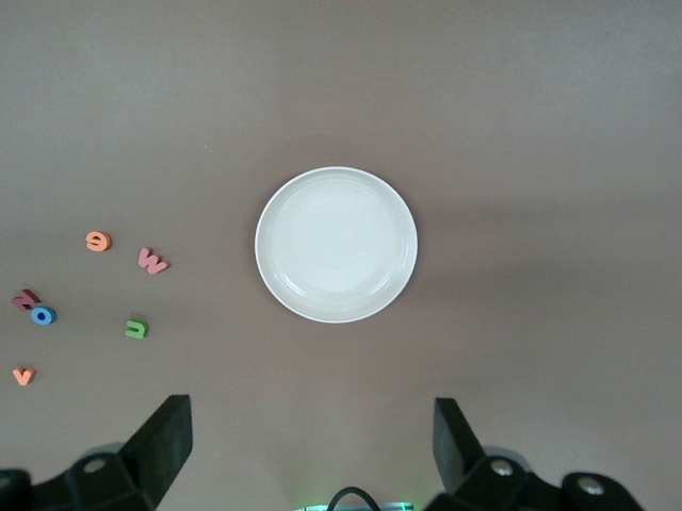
What's the as-the-crow-flies distance from the surface at (86, 180) to the beige plate near (336, 244)?
Answer:
The direct distance between the surface at (86, 180) and the beige plate near (336, 244) works out to 12.3 in.
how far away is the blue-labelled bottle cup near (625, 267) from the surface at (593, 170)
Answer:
I'd need a view that shows the blue-labelled bottle cup, and this one doesn't.
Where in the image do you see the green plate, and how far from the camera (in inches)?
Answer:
I'd need a view that shows the green plate, and this one doesn't.
Compare the depth of the surface at (295, 281) and the surface at (350, 459). Which is farther?
Answer:
Of the surface at (295, 281) and the surface at (350, 459), the camera is farther from the surface at (350, 459).
